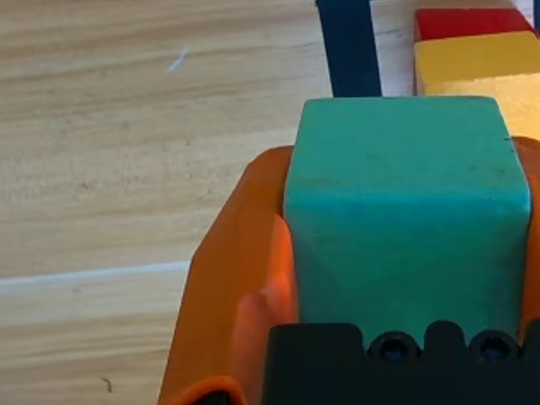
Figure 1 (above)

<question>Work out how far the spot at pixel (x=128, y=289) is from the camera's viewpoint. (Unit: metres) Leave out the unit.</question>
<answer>0.335</answer>
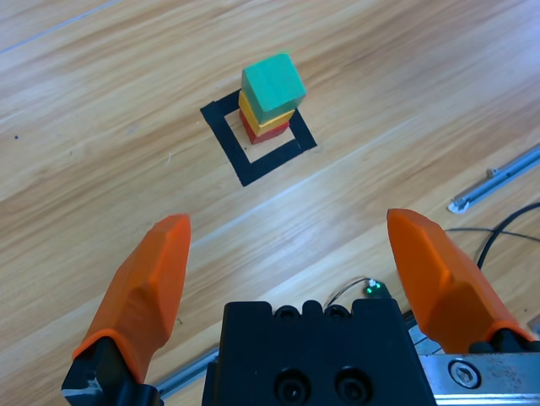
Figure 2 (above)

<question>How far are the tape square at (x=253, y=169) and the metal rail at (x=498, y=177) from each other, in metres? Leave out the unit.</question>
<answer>0.315</answer>
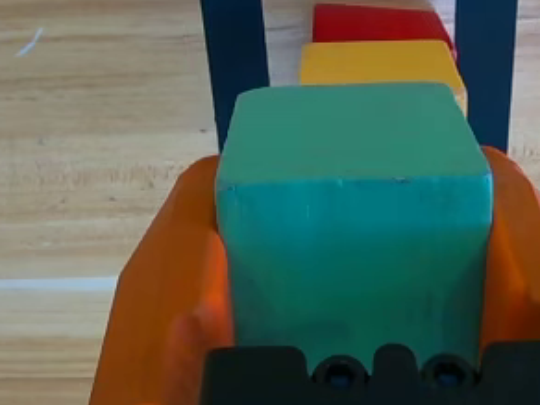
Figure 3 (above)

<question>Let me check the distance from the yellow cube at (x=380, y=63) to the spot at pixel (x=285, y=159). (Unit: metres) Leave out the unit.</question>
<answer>0.072</answer>
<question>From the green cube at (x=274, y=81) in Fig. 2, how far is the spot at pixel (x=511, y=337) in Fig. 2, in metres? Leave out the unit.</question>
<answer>0.243</answer>
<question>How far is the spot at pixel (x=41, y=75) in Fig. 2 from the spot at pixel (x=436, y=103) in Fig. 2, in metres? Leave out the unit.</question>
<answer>0.468</answer>
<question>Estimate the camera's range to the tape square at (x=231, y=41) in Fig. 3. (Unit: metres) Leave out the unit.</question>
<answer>0.239</answer>
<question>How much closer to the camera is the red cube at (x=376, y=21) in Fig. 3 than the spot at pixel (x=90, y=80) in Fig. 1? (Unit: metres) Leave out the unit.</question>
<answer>0.057</answer>
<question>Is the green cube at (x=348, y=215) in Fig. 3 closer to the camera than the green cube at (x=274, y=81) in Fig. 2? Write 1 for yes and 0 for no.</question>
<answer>1</answer>
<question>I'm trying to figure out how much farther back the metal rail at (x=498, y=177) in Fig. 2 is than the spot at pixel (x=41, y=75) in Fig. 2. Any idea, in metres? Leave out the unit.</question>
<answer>0.061</answer>
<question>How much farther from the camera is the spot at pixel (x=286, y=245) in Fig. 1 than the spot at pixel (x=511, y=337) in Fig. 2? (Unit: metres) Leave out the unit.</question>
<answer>0.031</answer>
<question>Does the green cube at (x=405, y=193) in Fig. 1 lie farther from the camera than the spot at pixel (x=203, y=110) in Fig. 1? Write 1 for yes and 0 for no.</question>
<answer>0</answer>
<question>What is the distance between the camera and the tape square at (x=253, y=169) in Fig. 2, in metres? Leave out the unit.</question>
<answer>0.388</answer>
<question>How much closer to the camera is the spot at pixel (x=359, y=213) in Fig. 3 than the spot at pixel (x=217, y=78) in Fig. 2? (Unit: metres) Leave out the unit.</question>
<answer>0.275</answer>
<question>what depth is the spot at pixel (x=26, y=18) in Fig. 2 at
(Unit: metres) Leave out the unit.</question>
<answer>0.363</answer>
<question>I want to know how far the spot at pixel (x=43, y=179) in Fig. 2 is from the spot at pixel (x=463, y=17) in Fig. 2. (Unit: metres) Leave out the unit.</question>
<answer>0.552</answer>
